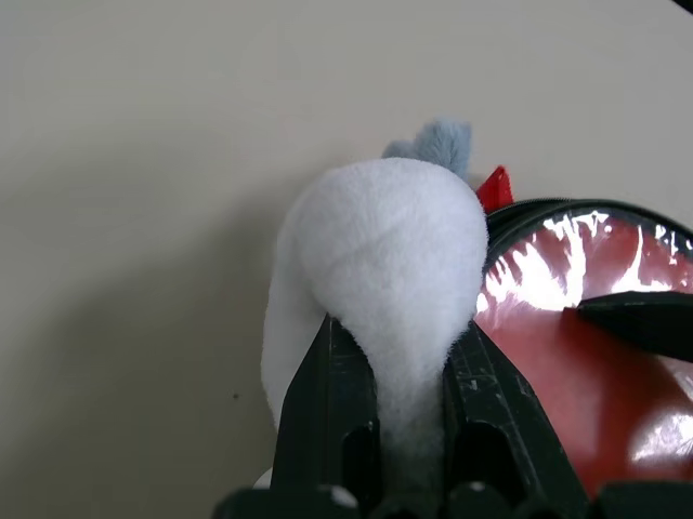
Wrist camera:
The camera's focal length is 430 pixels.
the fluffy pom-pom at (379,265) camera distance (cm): 7
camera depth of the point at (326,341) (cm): 7
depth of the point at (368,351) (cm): 7
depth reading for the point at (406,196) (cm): 8
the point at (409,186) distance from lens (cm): 8
